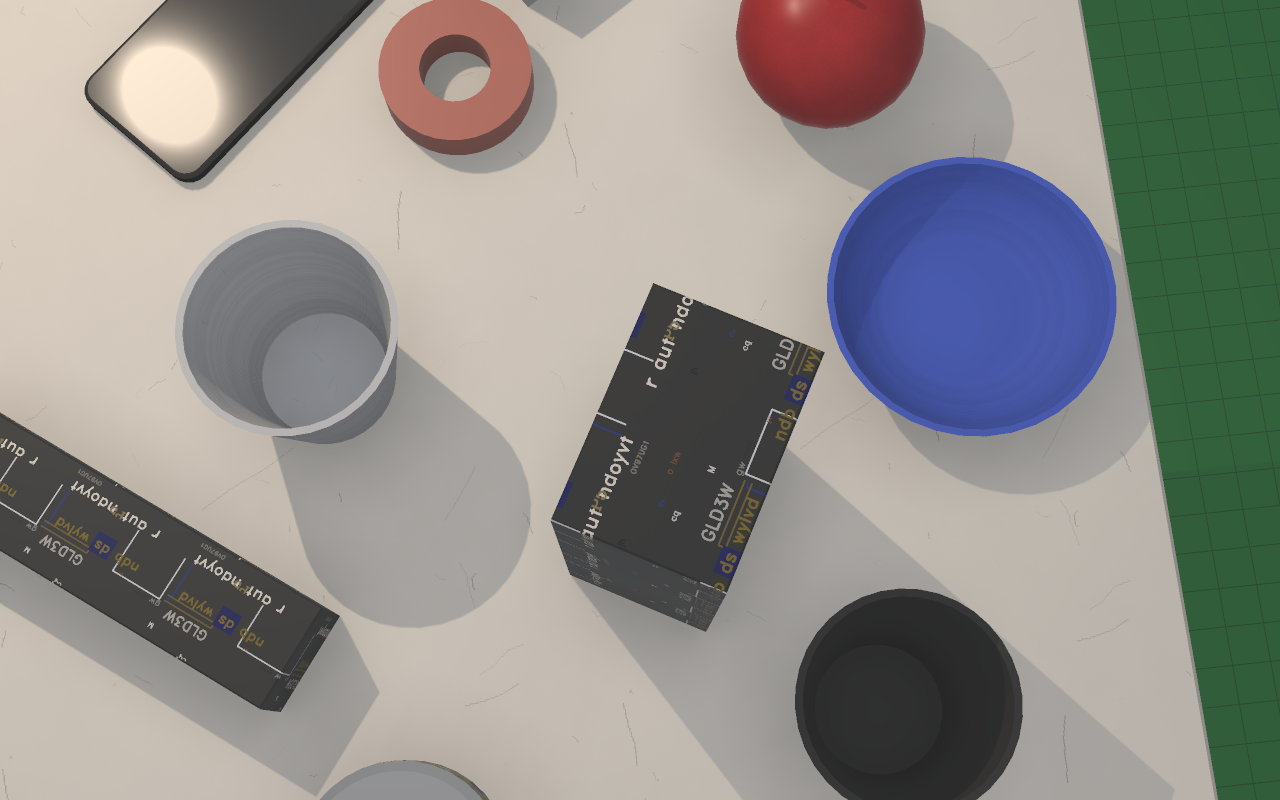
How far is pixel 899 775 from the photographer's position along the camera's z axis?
27.25 inches

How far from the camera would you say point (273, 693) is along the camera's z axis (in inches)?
26.63

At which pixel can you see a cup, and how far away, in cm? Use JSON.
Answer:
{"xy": [290, 333], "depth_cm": 73.9}

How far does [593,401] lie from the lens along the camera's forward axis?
0.737 meters

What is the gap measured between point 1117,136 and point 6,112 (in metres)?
1.177

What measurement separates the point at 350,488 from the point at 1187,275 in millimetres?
1122

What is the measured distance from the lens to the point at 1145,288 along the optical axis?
63.85 inches

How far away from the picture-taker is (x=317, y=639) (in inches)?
27.54

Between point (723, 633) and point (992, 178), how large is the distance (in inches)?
9.09

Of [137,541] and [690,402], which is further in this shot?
[137,541]

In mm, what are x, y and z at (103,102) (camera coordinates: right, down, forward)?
(-242, -134, 757)

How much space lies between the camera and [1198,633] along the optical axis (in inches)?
61.11

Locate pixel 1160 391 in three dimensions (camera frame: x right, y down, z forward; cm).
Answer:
(49.7, -0.8, 160.0)

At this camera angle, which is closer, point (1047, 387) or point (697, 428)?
point (697, 428)

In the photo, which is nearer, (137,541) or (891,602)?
(891,602)

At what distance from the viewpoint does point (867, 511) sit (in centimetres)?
72.7

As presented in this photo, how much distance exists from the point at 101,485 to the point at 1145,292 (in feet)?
3.873

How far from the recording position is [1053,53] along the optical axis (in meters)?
0.772
